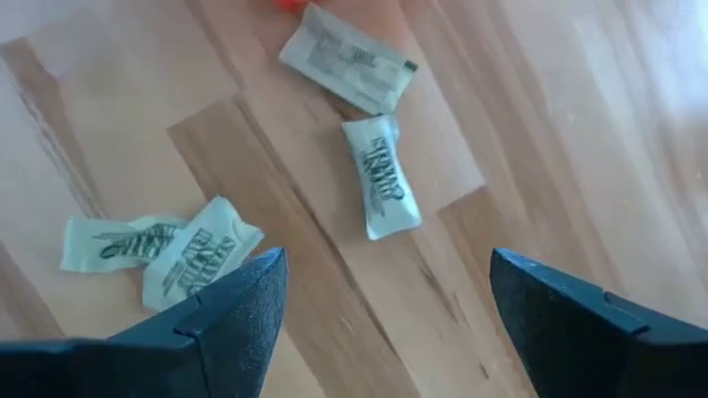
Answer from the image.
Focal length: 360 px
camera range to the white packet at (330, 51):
17.8 cm
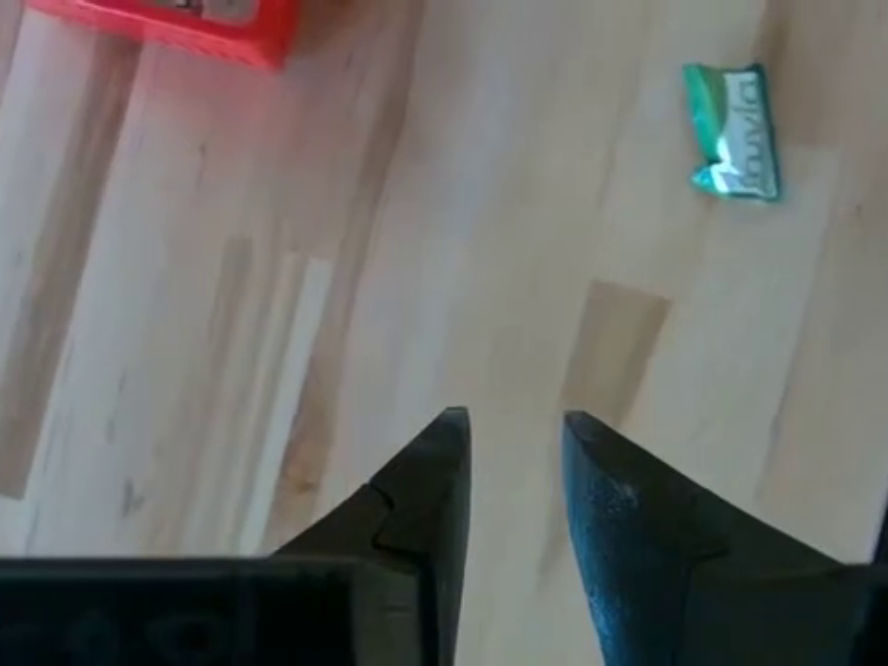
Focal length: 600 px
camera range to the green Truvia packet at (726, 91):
21.6 cm
